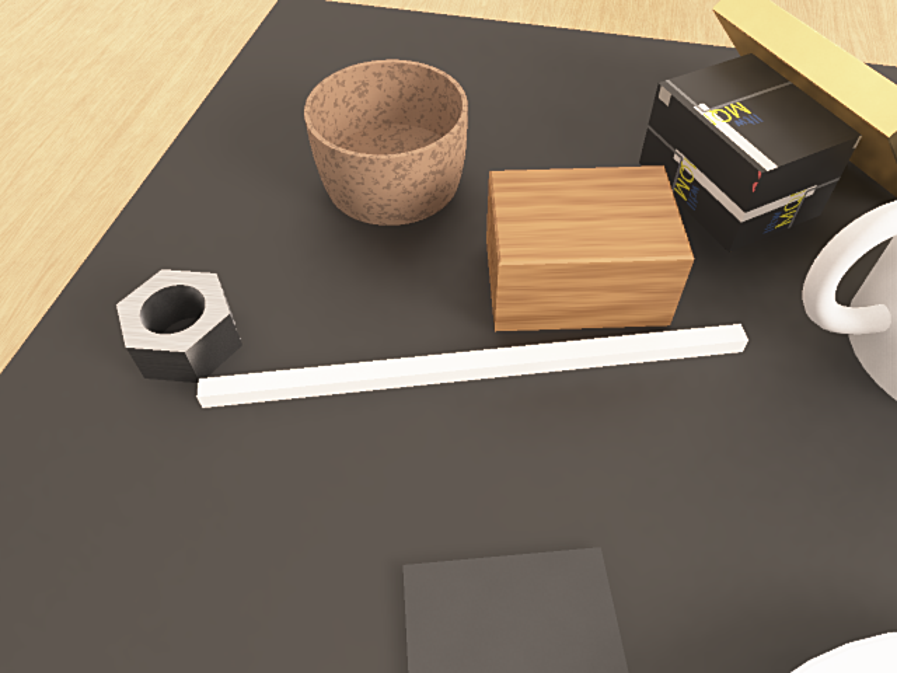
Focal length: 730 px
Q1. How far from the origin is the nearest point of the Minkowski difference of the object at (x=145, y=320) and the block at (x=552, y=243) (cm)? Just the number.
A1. 10.1

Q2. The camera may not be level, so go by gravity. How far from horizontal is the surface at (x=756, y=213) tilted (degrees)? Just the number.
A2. 90

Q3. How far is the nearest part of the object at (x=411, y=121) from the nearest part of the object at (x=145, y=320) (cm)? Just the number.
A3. 6.7

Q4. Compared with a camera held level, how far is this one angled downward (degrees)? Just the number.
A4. 52

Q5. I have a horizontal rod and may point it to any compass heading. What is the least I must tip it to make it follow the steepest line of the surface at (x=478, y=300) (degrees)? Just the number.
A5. 0

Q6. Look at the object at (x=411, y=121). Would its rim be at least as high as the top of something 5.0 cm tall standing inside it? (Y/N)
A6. N

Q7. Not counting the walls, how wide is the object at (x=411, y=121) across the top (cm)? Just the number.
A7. 6.7

